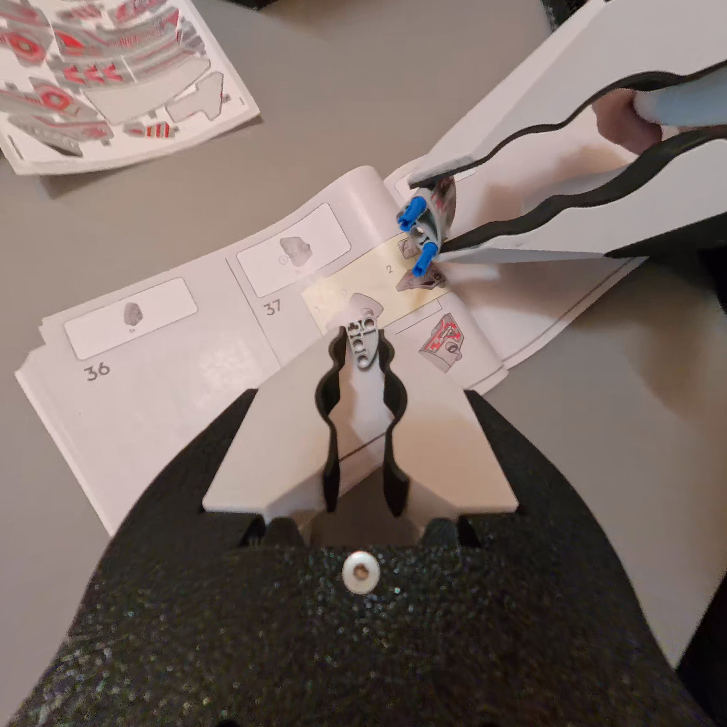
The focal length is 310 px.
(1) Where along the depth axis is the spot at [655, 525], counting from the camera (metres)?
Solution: 0.167
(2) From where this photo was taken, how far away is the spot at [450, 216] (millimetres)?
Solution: 131
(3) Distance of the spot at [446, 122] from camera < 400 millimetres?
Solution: Yes
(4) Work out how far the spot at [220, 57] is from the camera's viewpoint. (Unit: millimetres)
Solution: 168
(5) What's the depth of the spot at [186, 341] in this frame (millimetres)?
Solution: 145
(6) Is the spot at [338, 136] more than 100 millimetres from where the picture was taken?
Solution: Yes
